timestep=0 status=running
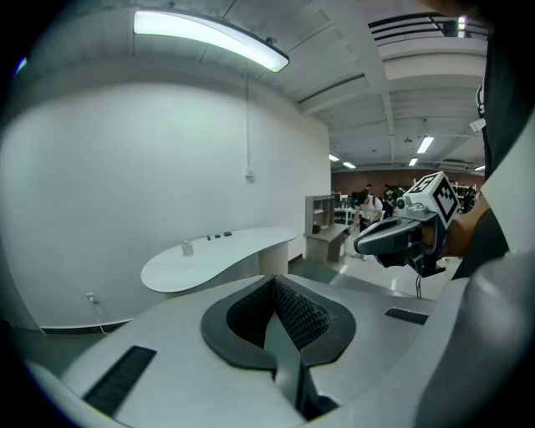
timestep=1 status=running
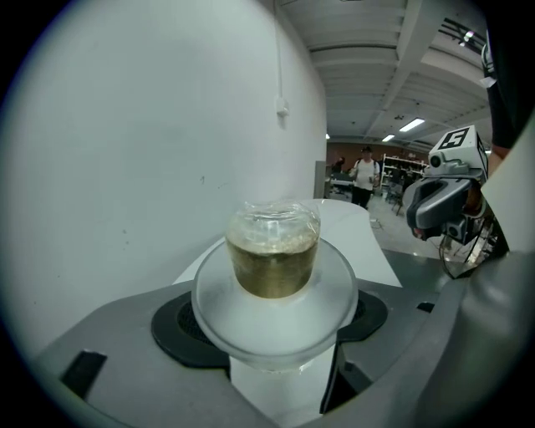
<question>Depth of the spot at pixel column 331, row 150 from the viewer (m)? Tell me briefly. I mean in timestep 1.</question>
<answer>It's roughly 4.85 metres from the lens.</answer>
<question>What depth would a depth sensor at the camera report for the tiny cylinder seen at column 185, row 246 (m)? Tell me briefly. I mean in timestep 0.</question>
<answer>0.70 metres.</answer>
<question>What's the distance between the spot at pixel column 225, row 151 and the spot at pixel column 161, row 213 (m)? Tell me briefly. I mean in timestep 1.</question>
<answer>Around 0.28 metres.</answer>
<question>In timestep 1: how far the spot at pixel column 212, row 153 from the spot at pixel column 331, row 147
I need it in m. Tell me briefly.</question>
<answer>roughly 5.96 metres</answer>
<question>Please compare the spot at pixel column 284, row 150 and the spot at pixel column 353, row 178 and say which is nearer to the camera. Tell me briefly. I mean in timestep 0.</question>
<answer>The spot at pixel column 284, row 150 is in front.</answer>
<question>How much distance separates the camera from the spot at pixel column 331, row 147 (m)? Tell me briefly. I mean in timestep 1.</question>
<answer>It's 4.81 metres away.</answer>
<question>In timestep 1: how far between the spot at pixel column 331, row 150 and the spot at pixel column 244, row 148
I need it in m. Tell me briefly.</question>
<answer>That's roughly 5.77 metres.</answer>
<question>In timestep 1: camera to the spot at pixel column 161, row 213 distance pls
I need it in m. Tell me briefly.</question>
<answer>About 0.26 metres from the camera.</answer>
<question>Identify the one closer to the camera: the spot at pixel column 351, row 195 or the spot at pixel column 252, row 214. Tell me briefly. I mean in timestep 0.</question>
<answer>That would be the spot at pixel column 252, row 214.</answer>
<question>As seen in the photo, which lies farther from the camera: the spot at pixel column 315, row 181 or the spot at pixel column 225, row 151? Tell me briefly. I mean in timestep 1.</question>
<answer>Probably the spot at pixel column 315, row 181.</answer>
